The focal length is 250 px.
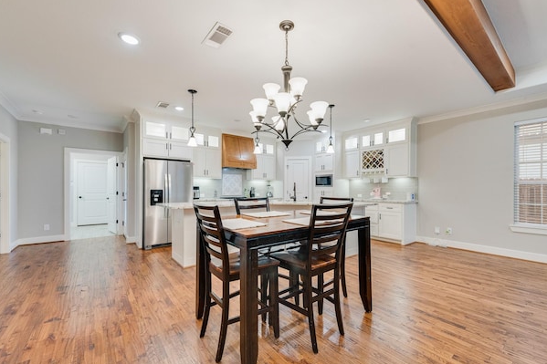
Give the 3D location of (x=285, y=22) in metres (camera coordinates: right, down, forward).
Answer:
(0.10, -1.35, 2.14)

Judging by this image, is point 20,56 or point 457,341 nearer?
point 457,341

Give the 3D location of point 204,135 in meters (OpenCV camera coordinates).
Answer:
(-1.56, -1.04, 5.71)

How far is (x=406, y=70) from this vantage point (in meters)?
3.00

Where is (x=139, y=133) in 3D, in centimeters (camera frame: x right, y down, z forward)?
(-252, -91, 481)

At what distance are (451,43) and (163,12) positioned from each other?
8.64 ft

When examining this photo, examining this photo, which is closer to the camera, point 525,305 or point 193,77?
point 525,305

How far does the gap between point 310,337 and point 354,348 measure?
336mm

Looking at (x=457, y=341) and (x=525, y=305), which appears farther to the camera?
(x=525, y=305)

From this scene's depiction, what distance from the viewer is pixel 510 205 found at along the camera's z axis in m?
4.03

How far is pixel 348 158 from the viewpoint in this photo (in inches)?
244

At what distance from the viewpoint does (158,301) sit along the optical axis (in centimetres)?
257

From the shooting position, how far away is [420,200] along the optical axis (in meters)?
5.19

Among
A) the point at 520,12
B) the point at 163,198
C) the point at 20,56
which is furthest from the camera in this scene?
the point at 163,198

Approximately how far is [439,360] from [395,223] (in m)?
3.62

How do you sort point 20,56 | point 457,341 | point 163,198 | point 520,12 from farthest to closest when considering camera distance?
point 163,198, point 20,56, point 520,12, point 457,341

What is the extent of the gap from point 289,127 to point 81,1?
4.30m

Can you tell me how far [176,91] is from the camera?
12.4 ft

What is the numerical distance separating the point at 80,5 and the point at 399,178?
5640 mm

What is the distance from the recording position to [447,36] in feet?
7.57

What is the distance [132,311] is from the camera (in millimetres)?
2371

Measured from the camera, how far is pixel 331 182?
6185mm

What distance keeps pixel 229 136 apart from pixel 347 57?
3910mm
